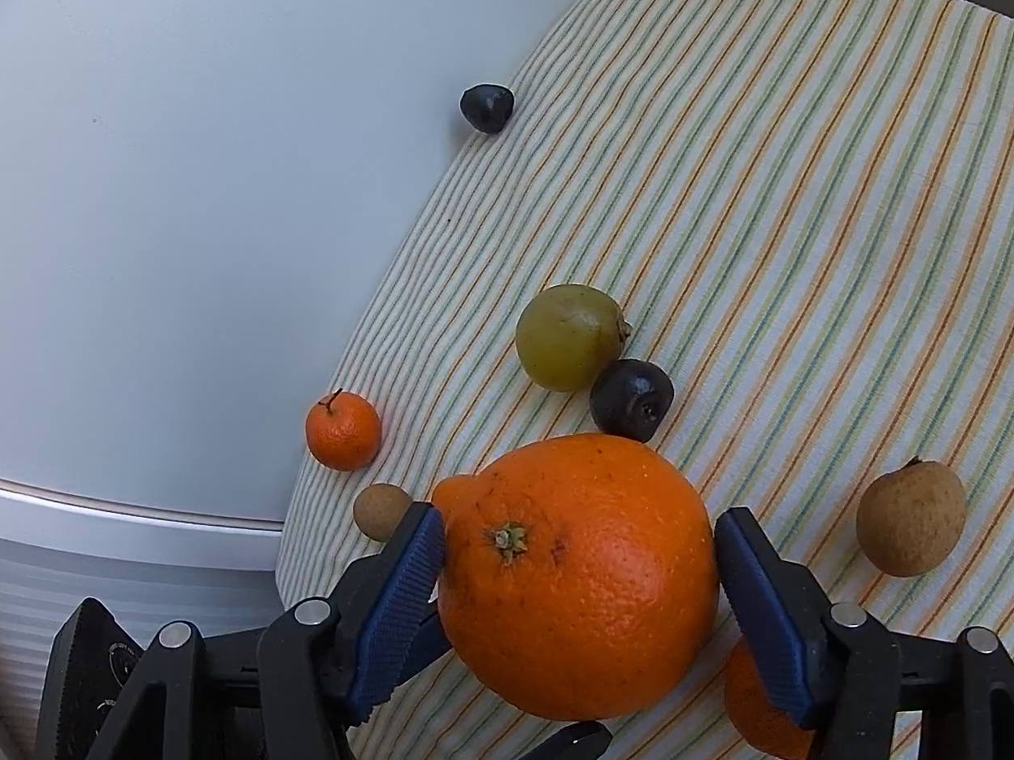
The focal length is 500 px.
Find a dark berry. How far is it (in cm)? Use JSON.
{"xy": [632, 395], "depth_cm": 12.8}
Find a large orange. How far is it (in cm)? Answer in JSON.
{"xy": [577, 582], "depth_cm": 9.0}
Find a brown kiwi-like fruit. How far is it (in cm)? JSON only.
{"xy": [911, 512], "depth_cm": 8.2}
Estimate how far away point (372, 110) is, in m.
0.195
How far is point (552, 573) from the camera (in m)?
0.091
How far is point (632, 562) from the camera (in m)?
0.092
